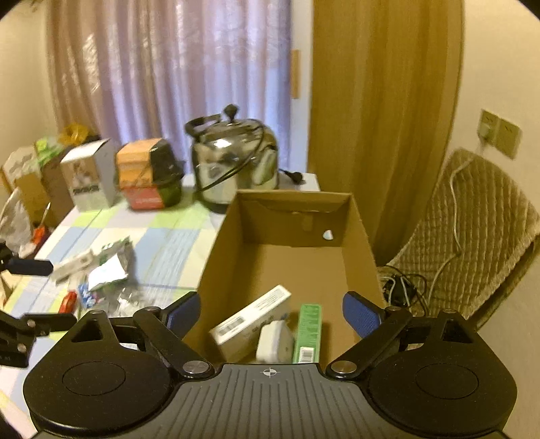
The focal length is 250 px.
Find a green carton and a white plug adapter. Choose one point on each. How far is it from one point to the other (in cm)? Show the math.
Green carton: at (307, 332), depth ≈ 30.8 cm
White plug adapter: at (273, 344), depth ≈ 28.9 cm
Gap in the image plane ≈ 4.5 cm
Depth gap = 30.8 − 28.9 = 1.9 cm
Distance = √(gap in the image plane² + depth gap²) = √(4.5² + 1.9²) = 4.9 cm
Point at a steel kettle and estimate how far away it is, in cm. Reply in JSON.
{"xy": [236, 162], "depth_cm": 54.0}
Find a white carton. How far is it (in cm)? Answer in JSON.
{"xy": [249, 320], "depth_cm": 30.7}
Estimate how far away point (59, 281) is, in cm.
43.0
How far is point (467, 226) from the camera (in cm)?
54.4
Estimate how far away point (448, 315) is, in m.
0.073
